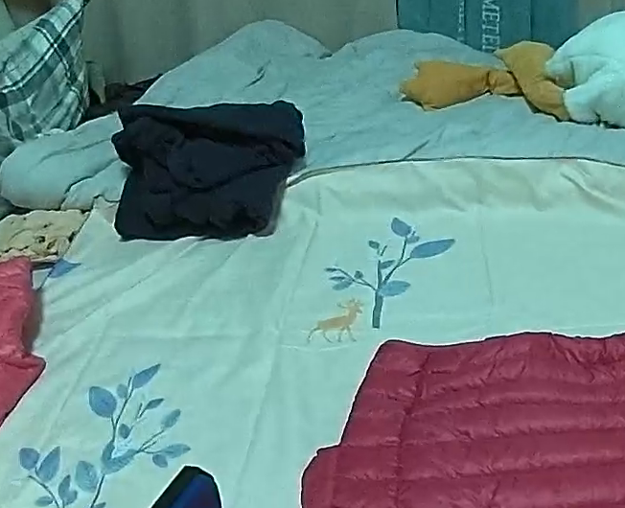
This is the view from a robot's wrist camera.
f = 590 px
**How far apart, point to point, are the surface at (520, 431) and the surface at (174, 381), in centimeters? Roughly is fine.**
38 centimeters

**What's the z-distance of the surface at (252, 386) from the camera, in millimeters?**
603 millimeters

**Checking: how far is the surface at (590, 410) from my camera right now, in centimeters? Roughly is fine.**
40 centimeters

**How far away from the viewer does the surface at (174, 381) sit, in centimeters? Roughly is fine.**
63 centimeters

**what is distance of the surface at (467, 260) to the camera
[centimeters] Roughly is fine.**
73 centimeters

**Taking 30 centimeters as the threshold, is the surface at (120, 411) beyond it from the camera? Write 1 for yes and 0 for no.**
1

